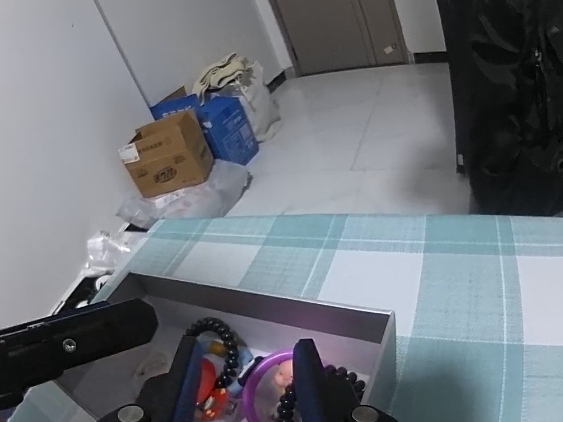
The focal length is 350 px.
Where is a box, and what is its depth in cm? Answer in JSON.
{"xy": [168, 153], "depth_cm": 109.7}
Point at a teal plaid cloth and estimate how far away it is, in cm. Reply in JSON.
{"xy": [507, 345], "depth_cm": 15.4}
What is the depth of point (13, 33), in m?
0.74
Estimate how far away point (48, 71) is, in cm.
88.9
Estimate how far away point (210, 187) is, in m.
1.15
